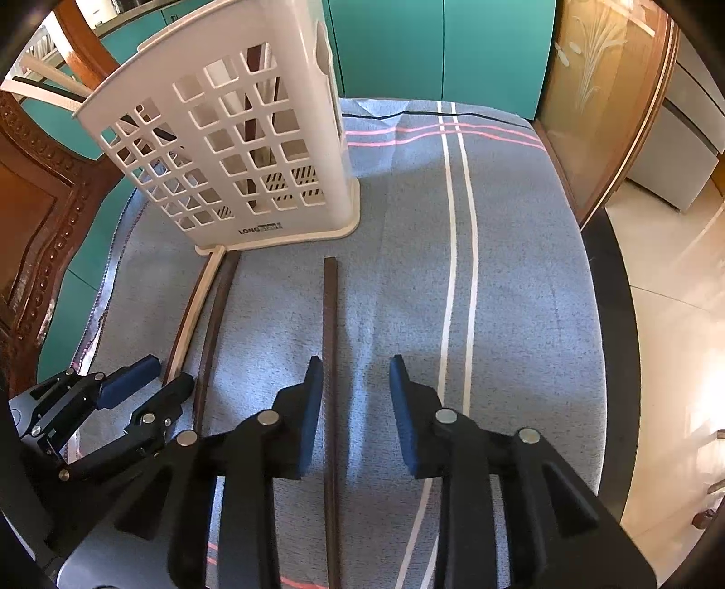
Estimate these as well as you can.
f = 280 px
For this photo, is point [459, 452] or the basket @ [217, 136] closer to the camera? Point [459, 452].
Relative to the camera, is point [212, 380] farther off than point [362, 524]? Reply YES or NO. YES.
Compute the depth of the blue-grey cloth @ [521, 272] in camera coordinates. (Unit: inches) 5.8in.
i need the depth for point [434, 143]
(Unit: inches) 7.8in.
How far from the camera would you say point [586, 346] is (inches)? 4.6in.
